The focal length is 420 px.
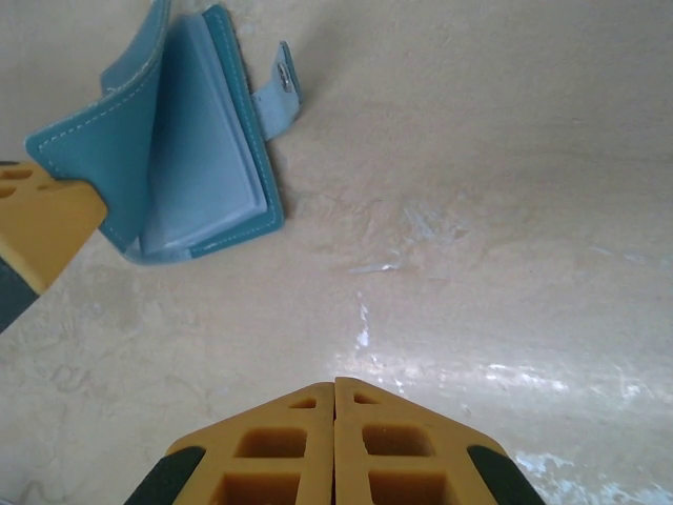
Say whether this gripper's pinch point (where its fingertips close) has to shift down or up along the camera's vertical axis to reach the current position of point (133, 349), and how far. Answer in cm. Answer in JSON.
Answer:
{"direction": "down", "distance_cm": 2.9}

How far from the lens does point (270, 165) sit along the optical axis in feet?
0.618

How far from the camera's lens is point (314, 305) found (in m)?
0.192

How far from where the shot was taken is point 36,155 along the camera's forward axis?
0.143 metres

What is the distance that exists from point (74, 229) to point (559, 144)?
0.174m

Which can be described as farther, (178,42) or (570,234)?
(178,42)

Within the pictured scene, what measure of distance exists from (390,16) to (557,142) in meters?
0.076

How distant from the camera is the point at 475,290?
0.159m

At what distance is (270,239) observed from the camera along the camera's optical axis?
19.6 centimetres

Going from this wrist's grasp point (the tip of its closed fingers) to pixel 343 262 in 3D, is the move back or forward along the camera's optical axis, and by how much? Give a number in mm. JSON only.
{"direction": "forward", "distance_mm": 88}

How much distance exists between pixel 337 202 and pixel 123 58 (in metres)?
0.138

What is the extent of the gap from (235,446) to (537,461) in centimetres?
14.5

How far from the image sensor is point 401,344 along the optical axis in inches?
6.96

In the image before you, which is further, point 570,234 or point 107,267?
point 107,267

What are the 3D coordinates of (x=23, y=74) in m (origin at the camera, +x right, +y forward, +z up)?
(-0.193, 0.255, 0.109)

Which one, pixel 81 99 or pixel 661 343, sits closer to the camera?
pixel 661 343

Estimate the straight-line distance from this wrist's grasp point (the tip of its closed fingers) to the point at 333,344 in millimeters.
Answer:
99

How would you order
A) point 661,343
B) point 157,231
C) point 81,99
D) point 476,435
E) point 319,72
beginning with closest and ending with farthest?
point 476,435
point 661,343
point 319,72
point 157,231
point 81,99

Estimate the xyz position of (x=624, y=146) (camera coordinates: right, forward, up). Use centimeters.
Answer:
(9.2, 13.0, 3.3)

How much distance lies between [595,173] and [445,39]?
0.069 metres

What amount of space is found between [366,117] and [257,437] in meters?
0.129

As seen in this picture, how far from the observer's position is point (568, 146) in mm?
136

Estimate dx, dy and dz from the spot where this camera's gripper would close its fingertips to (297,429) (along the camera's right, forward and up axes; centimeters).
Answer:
(-0.7, -2.2, 0.3)

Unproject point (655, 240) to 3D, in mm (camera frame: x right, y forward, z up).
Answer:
(102, 131, 3)

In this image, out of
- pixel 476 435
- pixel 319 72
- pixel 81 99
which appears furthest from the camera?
pixel 81 99

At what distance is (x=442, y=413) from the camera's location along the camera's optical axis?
175 millimetres

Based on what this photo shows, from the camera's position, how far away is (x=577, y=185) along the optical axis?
0.137m
